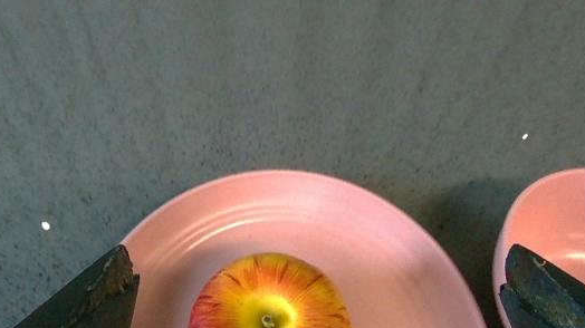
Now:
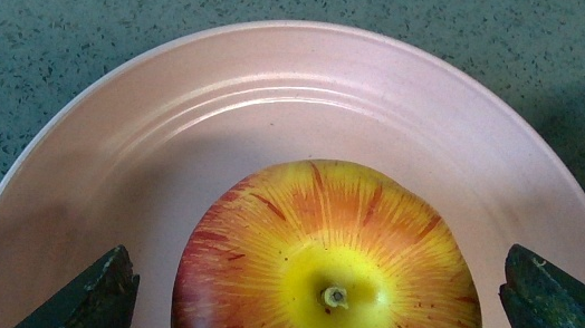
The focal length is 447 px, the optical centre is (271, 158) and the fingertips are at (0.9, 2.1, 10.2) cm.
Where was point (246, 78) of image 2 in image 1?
[231, 209]
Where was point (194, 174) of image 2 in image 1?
[202, 273]
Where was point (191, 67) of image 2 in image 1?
[195, 208]
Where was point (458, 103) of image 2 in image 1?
[365, 209]
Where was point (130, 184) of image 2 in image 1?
[162, 283]
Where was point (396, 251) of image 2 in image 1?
[296, 294]
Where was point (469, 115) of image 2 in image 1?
[373, 216]
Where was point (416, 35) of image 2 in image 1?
[345, 164]
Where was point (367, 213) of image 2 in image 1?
[280, 276]
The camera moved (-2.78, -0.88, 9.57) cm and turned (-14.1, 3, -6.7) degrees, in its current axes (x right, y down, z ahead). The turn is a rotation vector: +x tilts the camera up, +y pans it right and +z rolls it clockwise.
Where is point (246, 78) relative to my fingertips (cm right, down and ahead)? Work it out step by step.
Same point in image 1: (231, 209)
Lens distortion: small
With the camera's turn undone = (231, 209) rotated by (14.1, -3, 6.7) degrees = (208, 92)
Parallax in x = 208 − 246 = -38 px
Pixels from centre = 208 − 271 = -63 px
Depth = (focal length × move right − pixels from centre × move ahead) / parallax = (447 × (-2.78) − (-63) × 9.57) / (-38) = (-1242.66 − (-602.91)) / (-38) = -639.75 / (-38) = 16.8 cm
Right of the camera = (x − centre x) × depth / focal length = (246 − 271) × 16.8 / 447 = -0.9 cm
Down from the camera = (y − centre y) × depth / focal length = (78 − 158) × 16.8 / 447 = -3.0 cm
Offset = (right, down, depth) − fingertips = (-0.9, -3.0, 16.8) − (0.9, 2.1, 10.2) = (-1.8, -5.1, 6.6) cm
Between the fingers? no
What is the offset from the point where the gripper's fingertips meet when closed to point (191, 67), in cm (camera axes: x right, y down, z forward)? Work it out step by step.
Same point in image 1: (195, 208)
Lens distortion: small
With the camera's turn undone = (195, 208) rotated by (14.1, -3, 6.7) degrees = (171, 87)
Parallax in x = 171 − 191 = -20 px
Pixels from centre = 171 − 271 = -100 px
Depth = (focal length × move right − pixels from centre × move ahead) / parallax = (447 × (-2.78) − (-100) × 9.57) / (-20) = (-1242.66 − (-957)) / (-20) = -285.66 / (-20) = 14.3 cm
Right of the camera = (x − centre x) × depth / focal length = (191 − 271) × 14.3 / 447 = -2.6 cm
Down from the camera = (y − centre y) × depth / focal length = (67 − 158) × 14.3 / 447 = -2.9 cm
Offset = (right, down, depth) − fingertips = (-2.6, -2.9, 14.3) − (0.9, 2.1, 10.2) = (-3.5, -5.0, 4.1) cm
Between the fingers? no
